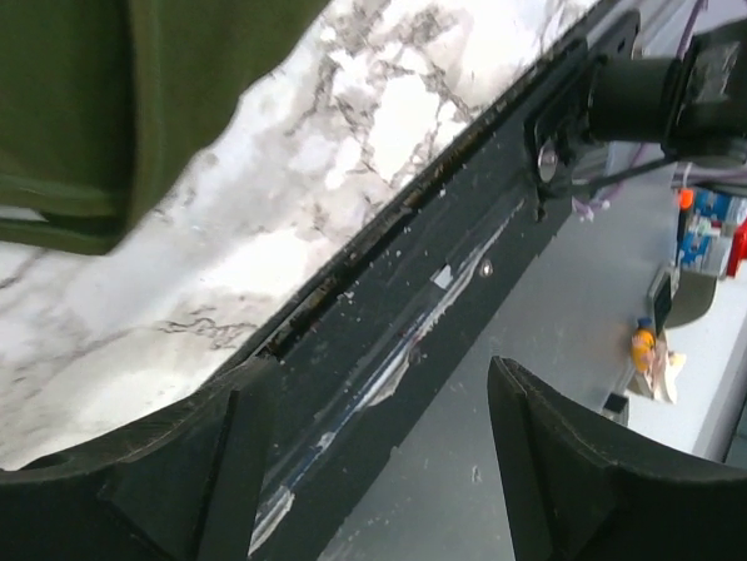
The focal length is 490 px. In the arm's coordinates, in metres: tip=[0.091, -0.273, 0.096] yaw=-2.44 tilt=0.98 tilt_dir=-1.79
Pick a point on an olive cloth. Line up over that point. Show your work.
Olive cloth: pixel (118, 88)
Spot straight below the gripper: (228, 306)
Offset right in the picture ≈ -0.030 m
Offset up in the picture ≈ 0.080 m
Picture right, in the arm's axes = (cos(yaw), sin(yaw)) = (cos(-2.44), sin(-2.44)) = (-0.764, -0.645)
Picture up, in the arm's axes = (-sin(yaw), cos(yaw)) = (0.645, -0.764)
Move = offset right · picture right + offset up · picture up = -0.030 · (-0.764, -0.645) + 0.080 · (0.645, -0.764) = (0.075, -0.042) m
New position = tip + move = (0.091, -0.273) + (0.075, -0.042) = (0.166, -0.315) m
Distance to move = √(0.075² + (-0.042)²) = 0.086 m
Lined up already (within 0.02 m)? 0.086 ≥ 0.02, so no
